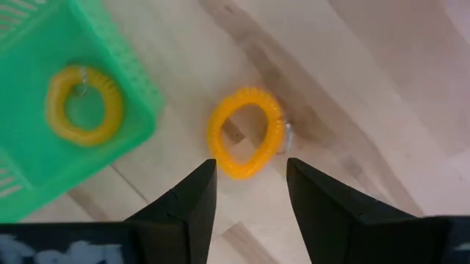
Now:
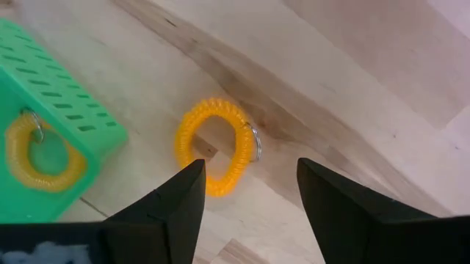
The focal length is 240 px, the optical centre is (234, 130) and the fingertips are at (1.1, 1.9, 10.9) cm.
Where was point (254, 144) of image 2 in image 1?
[283, 137]
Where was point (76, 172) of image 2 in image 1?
[108, 132]
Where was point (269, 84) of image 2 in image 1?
[307, 86]
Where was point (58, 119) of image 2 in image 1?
[127, 77]
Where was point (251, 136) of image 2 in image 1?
[282, 129]
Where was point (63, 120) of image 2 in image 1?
[128, 79]
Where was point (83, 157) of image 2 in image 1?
[120, 118]
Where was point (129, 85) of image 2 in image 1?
[176, 60]
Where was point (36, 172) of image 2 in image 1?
[69, 124]
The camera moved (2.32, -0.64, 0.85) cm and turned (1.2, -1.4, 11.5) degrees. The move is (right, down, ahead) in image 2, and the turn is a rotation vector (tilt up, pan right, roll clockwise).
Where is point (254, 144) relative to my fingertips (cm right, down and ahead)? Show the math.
Same point in image 1: (283, 137)
Lens distortion: small
Corrected for the turn = (283, 137) rotated by (-1.2, 1.4, -11.5) degrees = (290, 131)
Shift in x = 290 − 254 = 36 px
Pixels from centre = 290 − 234 = 56 px
Depth = (focal length × move right − pixels from centre × move ahead) ÷ shift = (240 × 2.32 − 56 × 0.85) ÷ 36 = (556.8 − 47.6) ÷ 36 = 509.2 ÷ 36 = 14.1 cm
Right of the camera = (x − centre x) × depth ÷ focal length = (254 − 234) × 14.1 ÷ 240 = 1.2 cm
Down from the camera = (y − centre y) × depth ÷ focal length = (144 − 130) × 14.1 ÷ 240 = 0.8 cm
Offset = (right, down, depth) − fingertips = (1.2, 0.8, 14.1) − (1.1, 1.9, 10.9) = (0.1, -1.1, 3.2) cm
Would the fingertips close on that exact spot? no
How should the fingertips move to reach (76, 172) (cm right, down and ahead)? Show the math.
Same point in image 1: (108, 132)
Lens distortion: small
Corrected for the turn = (108, 132) rotated by (-1.2, 1.4, -11.5) degrees = (119, 161)
Shift in x = 119 − 76 = 43 px
Pixels from centre = 119 − 234 = -115 px
Depth = (focal length × move right − pixels from centre × move ahead) ÷ shift = (240 × 2.32 − (-115) × 0.85) ÷ 43 = (556.8 − (-97.75)) ÷ 43 = 654.55 ÷ 43 = 15.2 cm
Right of the camera = (x − centre x) × depth ÷ focal length = (76 − 234) × 15.2 ÷ 240 = -10.0 cm
Down from the camera = (y − centre y) × depth ÷ focal length = (172 − 130) × 15.2 ÷ 240 = 2.7 cm
Offset = (right, down, depth) − fingertips = (-10.0, 2.7, 15.2) − (1.1, 1.9, 10.9) = (-11.1, 0.8, 4.3) cm
Would the fingertips close on that exact spot? no
